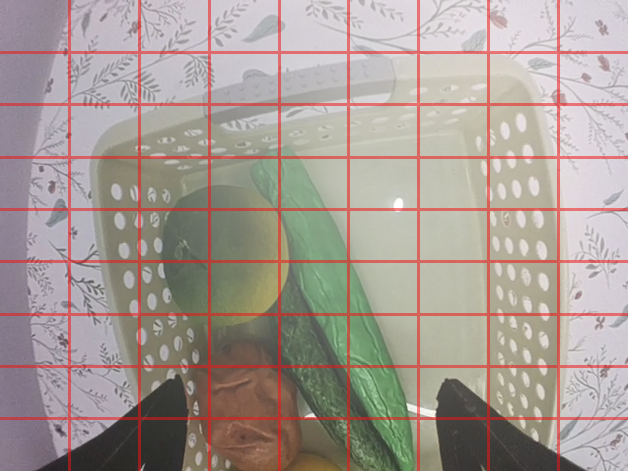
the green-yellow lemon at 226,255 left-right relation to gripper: left
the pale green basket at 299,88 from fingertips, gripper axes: left: 0.005 metres / up: 0.085 metres / forward: 0.073 metres
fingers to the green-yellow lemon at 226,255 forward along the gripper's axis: 0.061 metres
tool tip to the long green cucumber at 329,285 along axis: 0.087 metres
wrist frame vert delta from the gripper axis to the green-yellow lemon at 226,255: up: 0.017 metres
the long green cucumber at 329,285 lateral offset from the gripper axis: right: 0.009 metres
